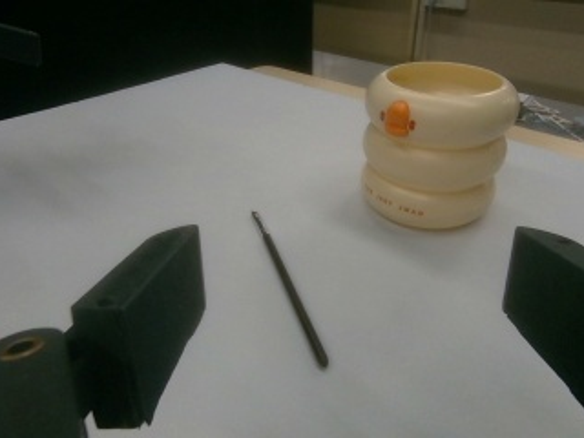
Q: Need depth of point [66, 247] from the camera. Reply in plain English.
A: About 11.9in.
Q: What's the depth of point [537, 201] in this frame? Reply in plain English.
A: Approximately 12.5in.
Q: How much more depth does point [272, 148] have than point [367, 218]? Reply in plain English.
A: Depth difference is 4.2in.
Q: Who's closer to the camera, point [349, 285] or point [110, 168]? Reply in plain English.
A: Should be point [349, 285].
Q: How far away does point [125, 196] sit from the point where this was shot? Reply in plain English.
A: I'd estimate 14.1in.
Q: dist point [66, 247] to point [110, 168]? Reply in plain English.
A: It comes to 4.7in.
